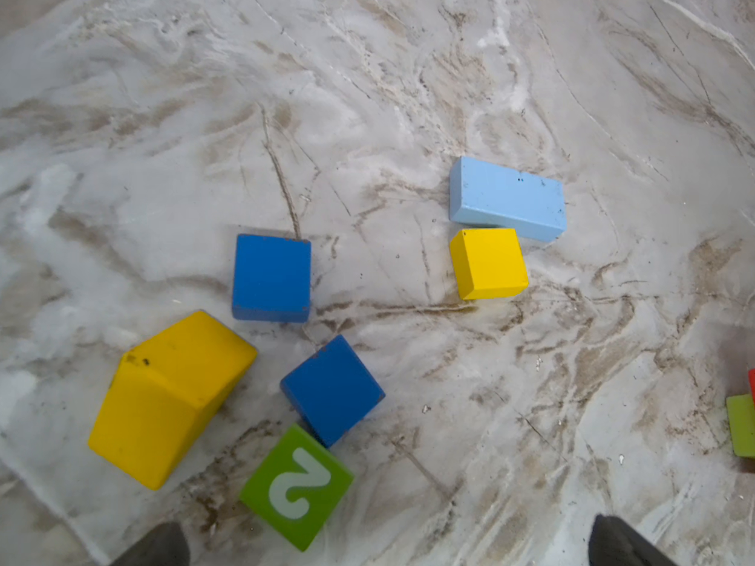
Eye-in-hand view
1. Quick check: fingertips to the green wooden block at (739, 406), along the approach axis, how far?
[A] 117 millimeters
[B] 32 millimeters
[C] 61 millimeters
[A]
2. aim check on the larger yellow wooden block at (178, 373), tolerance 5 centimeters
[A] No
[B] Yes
[A]
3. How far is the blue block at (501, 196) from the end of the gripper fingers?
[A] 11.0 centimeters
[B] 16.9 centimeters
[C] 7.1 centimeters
[B]
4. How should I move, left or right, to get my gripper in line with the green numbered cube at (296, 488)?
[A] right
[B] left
[B]
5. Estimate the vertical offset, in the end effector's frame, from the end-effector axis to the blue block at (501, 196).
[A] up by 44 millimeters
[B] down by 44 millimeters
[A]
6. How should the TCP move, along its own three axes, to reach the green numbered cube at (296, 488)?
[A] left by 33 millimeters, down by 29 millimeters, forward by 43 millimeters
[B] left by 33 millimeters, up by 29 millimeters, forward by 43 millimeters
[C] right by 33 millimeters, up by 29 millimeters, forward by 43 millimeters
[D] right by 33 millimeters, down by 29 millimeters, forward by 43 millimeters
[A]
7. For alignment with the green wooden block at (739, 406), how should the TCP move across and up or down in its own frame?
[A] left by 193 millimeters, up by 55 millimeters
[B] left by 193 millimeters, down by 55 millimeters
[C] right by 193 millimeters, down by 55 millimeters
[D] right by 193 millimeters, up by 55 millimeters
[C]
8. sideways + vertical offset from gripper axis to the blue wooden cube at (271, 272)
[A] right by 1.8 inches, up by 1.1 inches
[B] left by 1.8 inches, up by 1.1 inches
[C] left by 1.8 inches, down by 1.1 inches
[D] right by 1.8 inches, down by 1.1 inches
[B]
